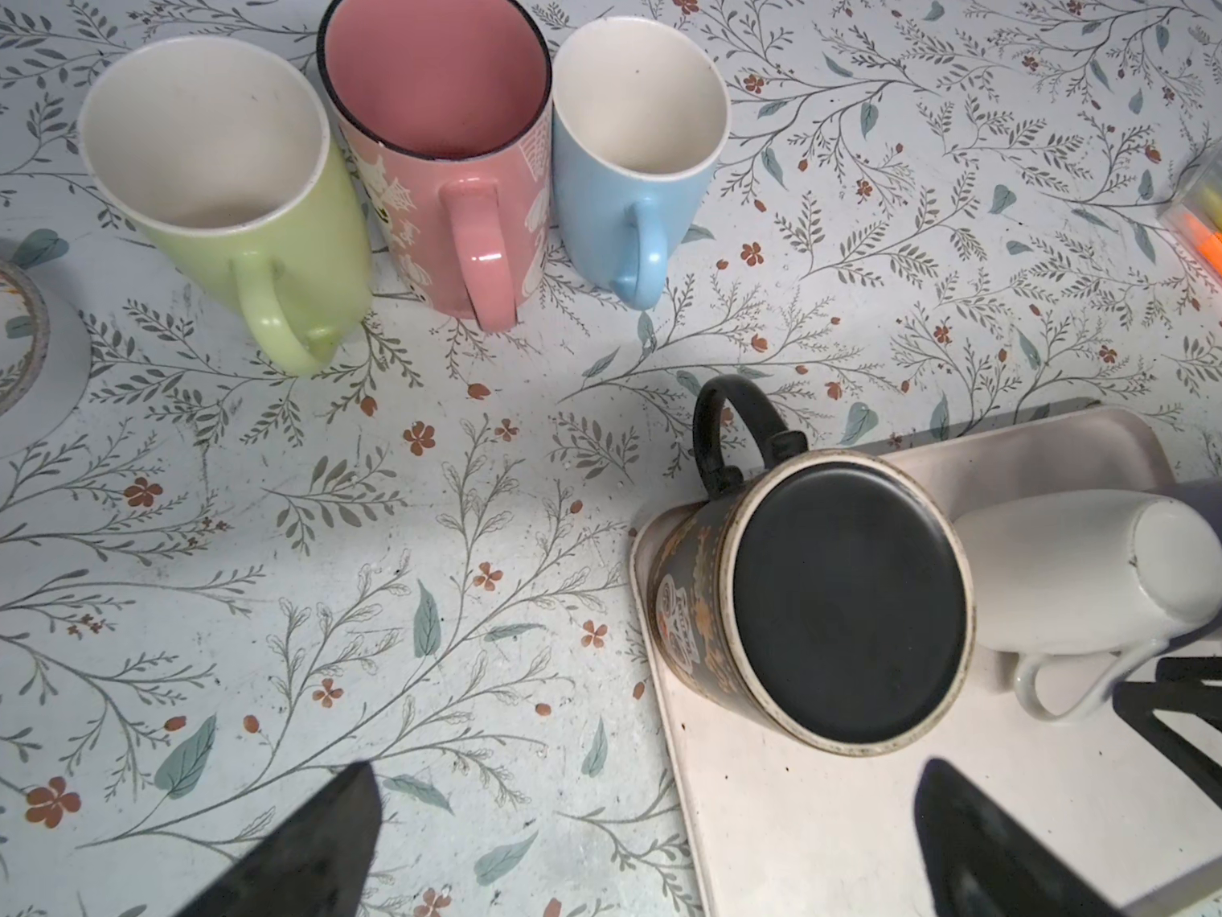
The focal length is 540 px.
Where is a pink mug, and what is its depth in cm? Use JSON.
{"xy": [439, 75], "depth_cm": 25.2}
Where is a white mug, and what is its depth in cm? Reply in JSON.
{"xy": [1098, 568], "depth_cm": 24.5}
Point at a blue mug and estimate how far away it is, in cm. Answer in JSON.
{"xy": [642, 105], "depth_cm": 28.4}
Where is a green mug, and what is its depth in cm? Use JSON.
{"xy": [203, 122], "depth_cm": 22.8}
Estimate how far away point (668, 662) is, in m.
0.279
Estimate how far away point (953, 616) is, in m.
0.202
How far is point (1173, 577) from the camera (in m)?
0.237
